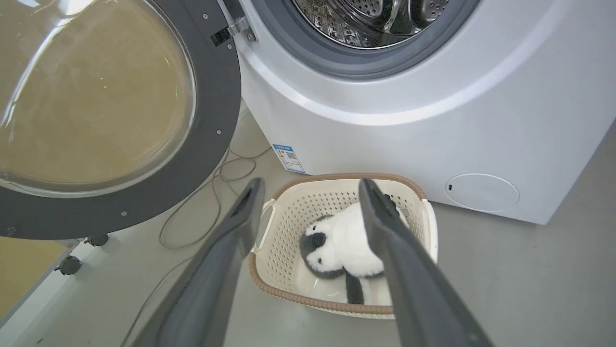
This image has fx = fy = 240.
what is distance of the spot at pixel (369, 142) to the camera Roughly 46.7 centimeters.
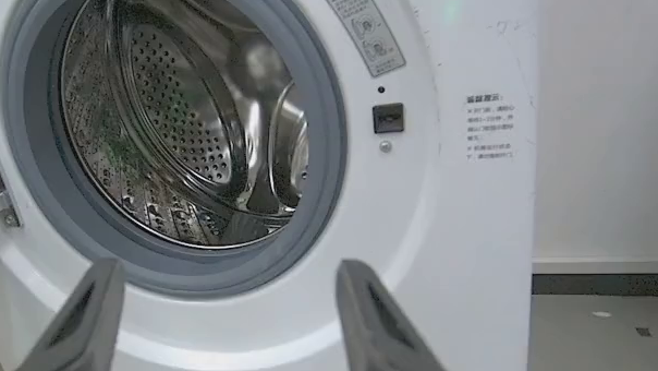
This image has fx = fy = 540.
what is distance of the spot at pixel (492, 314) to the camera Roughly 46.1 centimeters.
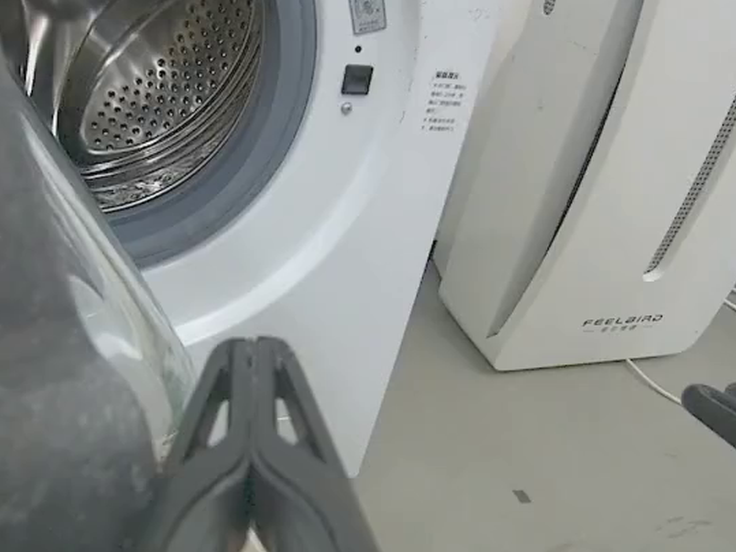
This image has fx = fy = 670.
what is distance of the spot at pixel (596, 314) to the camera Roughly 103.6 centimeters.
